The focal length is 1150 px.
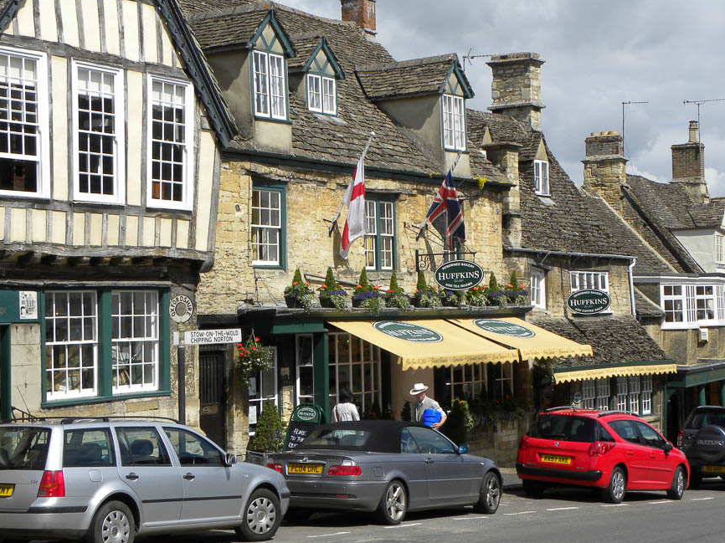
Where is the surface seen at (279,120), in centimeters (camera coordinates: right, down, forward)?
(-156, -282, 2157)

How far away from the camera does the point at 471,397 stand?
1060 inches

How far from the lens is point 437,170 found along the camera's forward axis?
26.0m

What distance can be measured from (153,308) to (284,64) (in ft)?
19.0

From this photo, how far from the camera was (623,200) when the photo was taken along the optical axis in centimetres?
4100

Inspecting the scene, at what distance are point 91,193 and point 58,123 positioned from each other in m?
1.22

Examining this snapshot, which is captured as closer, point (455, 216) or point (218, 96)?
point (218, 96)

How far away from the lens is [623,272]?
3443cm

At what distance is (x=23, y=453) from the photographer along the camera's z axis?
477 inches

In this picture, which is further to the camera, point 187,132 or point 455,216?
point 455,216

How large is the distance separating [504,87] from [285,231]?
15.5 meters

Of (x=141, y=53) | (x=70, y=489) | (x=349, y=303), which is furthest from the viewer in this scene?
(x=349, y=303)

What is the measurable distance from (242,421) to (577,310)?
12.4 m

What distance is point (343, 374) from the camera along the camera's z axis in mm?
23779

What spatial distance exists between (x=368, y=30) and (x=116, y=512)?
22.8m

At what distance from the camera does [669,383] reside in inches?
1411

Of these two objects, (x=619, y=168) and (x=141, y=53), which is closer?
(x=141, y=53)

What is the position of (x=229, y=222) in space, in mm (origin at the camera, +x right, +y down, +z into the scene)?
(-2355, -862, 20471)

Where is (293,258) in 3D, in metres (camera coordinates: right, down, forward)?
(-1.31, -0.26, 21.95)

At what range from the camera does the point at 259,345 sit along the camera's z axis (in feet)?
67.9

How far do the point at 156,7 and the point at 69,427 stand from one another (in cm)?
882

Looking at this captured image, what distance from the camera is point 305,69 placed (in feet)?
78.0

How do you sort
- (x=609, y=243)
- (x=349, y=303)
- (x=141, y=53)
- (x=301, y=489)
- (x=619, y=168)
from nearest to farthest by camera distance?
(x=301, y=489) < (x=141, y=53) < (x=349, y=303) < (x=609, y=243) < (x=619, y=168)
